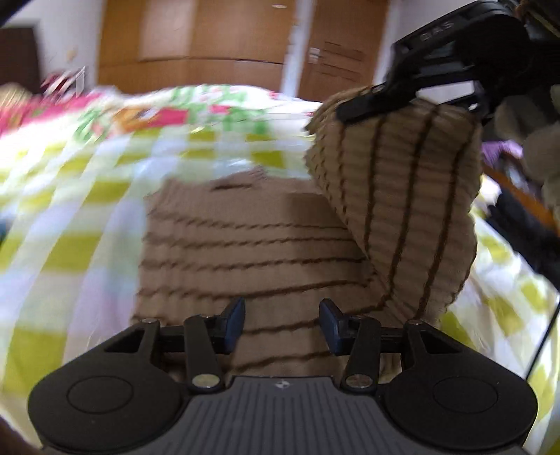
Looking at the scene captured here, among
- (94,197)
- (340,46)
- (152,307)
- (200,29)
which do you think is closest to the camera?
(152,307)

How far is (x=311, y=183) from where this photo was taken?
0.361 metres

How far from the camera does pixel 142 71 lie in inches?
62.22

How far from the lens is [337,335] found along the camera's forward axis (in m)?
0.097

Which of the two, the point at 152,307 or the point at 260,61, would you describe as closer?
the point at 152,307

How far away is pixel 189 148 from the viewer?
1.309 ft

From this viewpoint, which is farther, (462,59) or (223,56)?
(223,56)

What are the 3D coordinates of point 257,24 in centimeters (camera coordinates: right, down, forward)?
(-20.0, -177.4, 155.5)

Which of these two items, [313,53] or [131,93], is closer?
[131,93]

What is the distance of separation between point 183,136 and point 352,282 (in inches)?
16.10

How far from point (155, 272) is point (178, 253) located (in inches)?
1.13

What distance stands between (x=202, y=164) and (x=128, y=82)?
2114 mm

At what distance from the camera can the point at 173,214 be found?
24.5cm

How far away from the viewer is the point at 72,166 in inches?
12.34

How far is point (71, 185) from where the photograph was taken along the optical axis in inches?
10.33

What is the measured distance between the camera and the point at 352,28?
2.060 m

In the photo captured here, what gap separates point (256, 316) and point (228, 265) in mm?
53

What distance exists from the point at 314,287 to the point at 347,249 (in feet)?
0.202

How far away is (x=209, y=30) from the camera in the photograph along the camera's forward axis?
1.503 meters

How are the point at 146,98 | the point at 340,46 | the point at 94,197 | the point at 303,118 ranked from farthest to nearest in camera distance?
the point at 340,46 → the point at 146,98 → the point at 303,118 → the point at 94,197

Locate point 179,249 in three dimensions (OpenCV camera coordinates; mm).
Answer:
(-87, 5, 209)

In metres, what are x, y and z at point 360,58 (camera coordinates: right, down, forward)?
(0.888, -2.096, 2.325)

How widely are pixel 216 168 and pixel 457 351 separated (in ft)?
1.149
